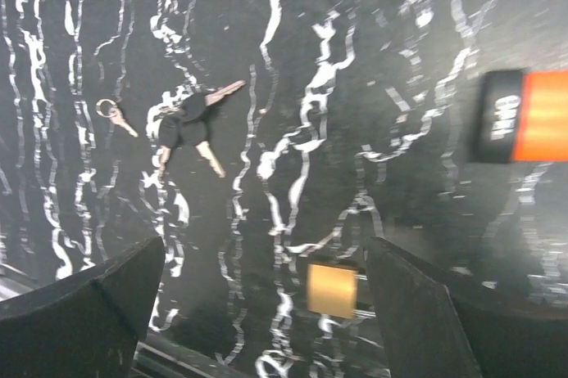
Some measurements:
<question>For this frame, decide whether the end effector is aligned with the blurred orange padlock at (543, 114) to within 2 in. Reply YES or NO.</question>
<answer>NO</answer>
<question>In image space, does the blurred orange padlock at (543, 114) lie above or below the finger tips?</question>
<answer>above</answer>
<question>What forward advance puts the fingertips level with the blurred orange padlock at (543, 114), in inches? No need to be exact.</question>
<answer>2 in</answer>
